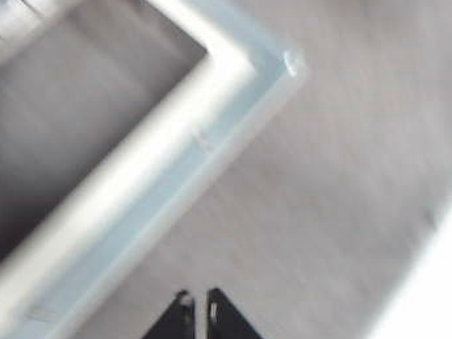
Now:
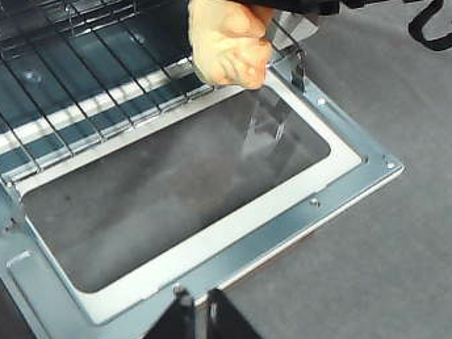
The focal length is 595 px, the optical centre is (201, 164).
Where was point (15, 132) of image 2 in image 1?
out of view
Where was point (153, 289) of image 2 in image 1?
[1, 321]
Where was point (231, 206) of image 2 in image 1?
[97, 155]
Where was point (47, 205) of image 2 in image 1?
out of view
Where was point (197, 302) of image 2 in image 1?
on the gripper
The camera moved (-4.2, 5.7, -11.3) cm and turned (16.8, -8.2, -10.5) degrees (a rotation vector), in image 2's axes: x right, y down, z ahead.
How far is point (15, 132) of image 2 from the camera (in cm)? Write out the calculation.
In image 1: out of view, so can't triangulate
Estimated depth ~ 41.2 cm
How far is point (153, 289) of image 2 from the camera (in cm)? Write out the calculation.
In image 1: (1, 321)
Lens distortion: small
Corrected for the turn = (1, 321) rotated by (-16.8, 8.2, 10.5) degrees = (31, 480)
Shift in y = 480 - 289 = 191 px
Pixels from centre = 480 - 164 = 316 px
Depth = (focal length * move down - pixels from centre * move ahead) / shift = (595 * 5.7 - 316 * (-11.3)) / 191 = (3391.5 - (-3570.8)) / 191 = 6962.3 / 191 = 36.5 cm
